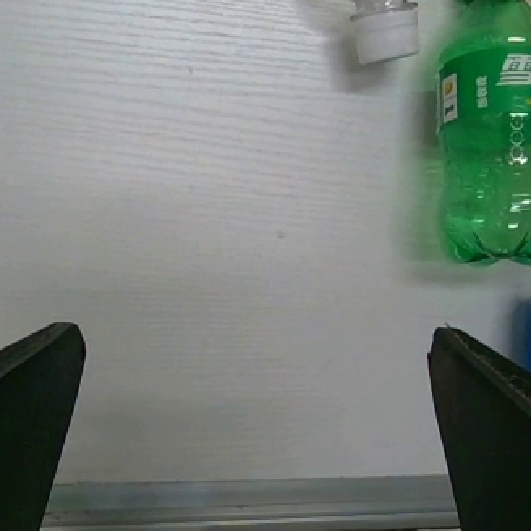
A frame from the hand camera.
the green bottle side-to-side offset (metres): 0.108 to the right
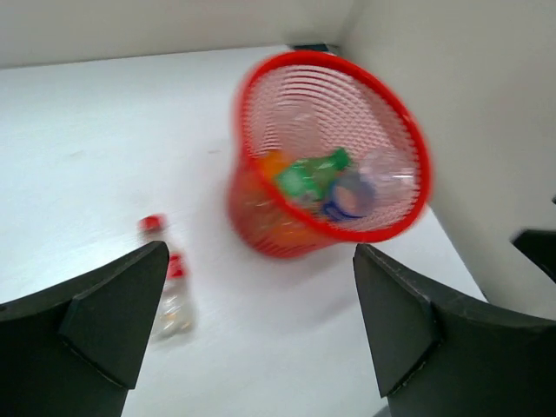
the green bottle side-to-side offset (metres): 0.047 to the right
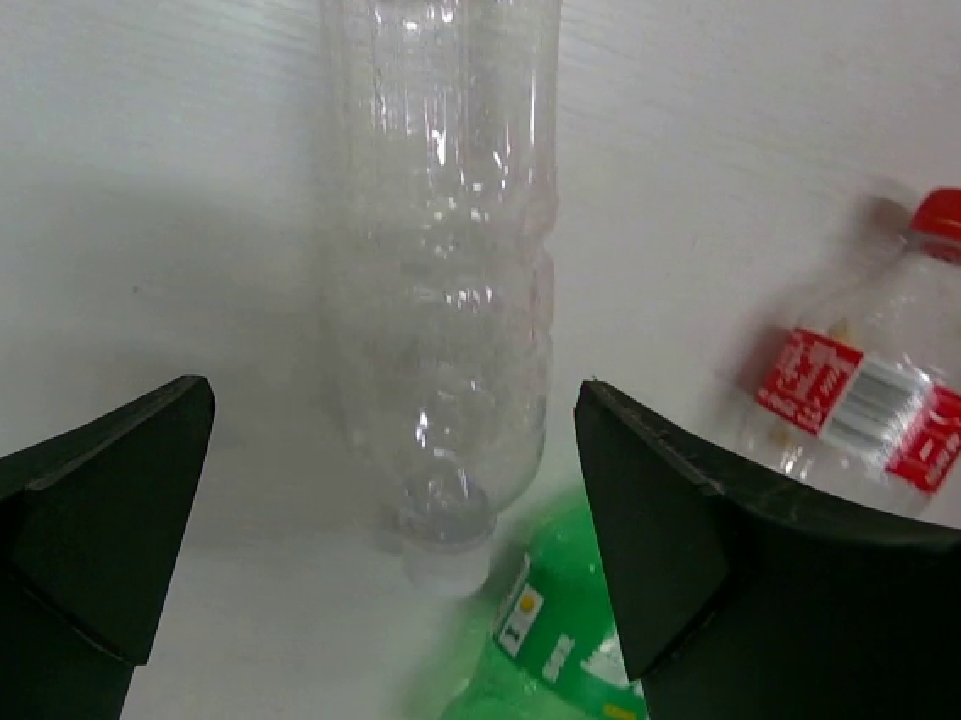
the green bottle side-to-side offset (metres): 0.051 to the right
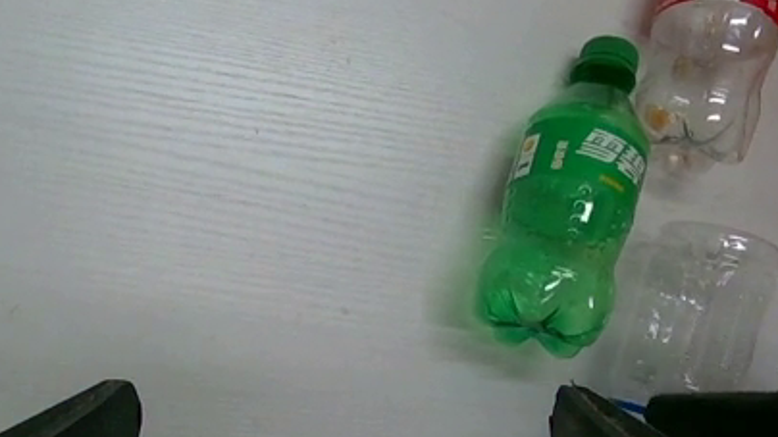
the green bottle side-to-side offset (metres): 0.096 to the right
